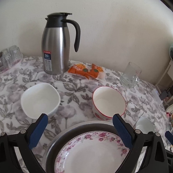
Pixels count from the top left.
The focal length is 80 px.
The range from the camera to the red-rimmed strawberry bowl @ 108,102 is 29.5 centimeters.
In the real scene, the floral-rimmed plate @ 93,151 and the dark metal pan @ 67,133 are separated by 8.6 centimeters, point to point.
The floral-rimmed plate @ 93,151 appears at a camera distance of 15.5 centimeters.
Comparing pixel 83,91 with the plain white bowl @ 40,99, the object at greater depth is pixel 83,91.
